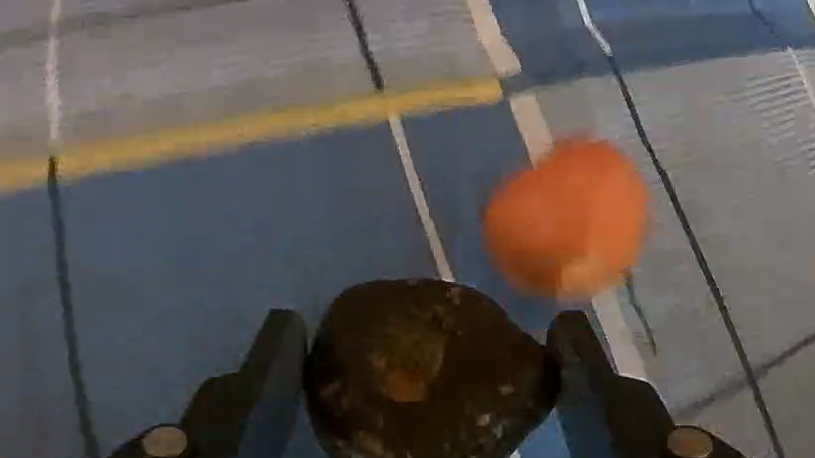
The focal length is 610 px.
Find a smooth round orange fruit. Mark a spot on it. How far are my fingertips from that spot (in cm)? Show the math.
Where the fingertips would meet: at (422, 322), depth ≈ 13.1 cm
Smooth round orange fruit: at (566, 217), depth ≈ 12.9 cm
Forward = object depth - fingertip depth = 12.9 - 13.1 = -0.2 cm
Right of the fingertips ≈ 3.1 cm
Down from the fingertips ≈ -2.3 cm
Straight-line distance = √(forward² + right² + down²) = √((-0.2)² + 3.1² + (-2.3)²) = 3.9 cm
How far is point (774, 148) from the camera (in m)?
0.195
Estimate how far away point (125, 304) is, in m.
0.131
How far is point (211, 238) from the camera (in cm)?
14.3
